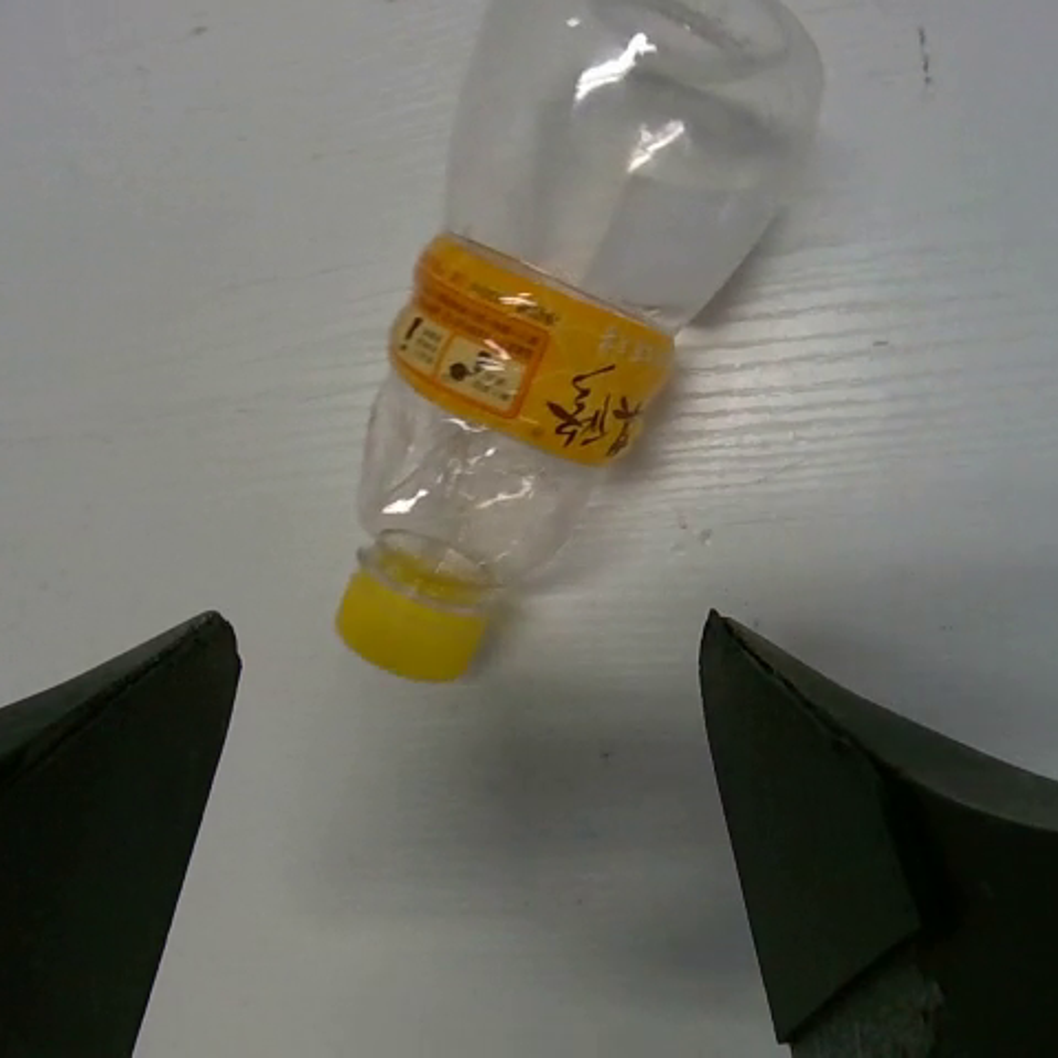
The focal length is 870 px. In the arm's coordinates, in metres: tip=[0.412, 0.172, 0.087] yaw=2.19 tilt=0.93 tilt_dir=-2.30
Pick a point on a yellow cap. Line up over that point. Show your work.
Yellow cap: pixel (406, 629)
Going straight down, the gripper lands at: (553, 612)
Offset right in the picture ≈ -0.025 m
Offset up in the picture ≈ -0.003 m
Picture right, in the arm's axes = (cos(yaw), sin(yaw)) = (cos(2.19), sin(2.19)) = (-0.580, 0.814)
Picture up, in the arm's axes = (-sin(yaw), cos(yaw)) = (-0.814, -0.580)
Move = offset right * picture right + offset up * picture up = -0.025 * (-0.580, 0.814) + (-0.003) * (-0.814, -0.580) = (0.017, -0.019) m
New position = tip + move = (0.412, 0.172) + (0.017, -0.019) = (0.429, 0.153) m
Length of the move = sqrt(0.017^2 + (-0.019)^2) = 0.025 m
Already lined up (within 0.02 m)? 0.025 >= 0.02, so no
